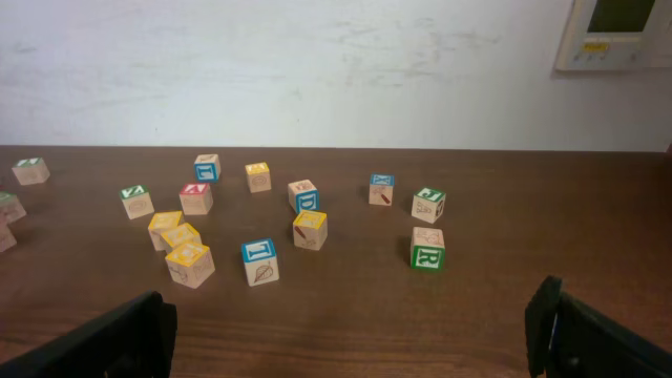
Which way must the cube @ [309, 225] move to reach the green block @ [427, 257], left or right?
right
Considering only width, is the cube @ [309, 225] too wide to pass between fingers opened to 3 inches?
no
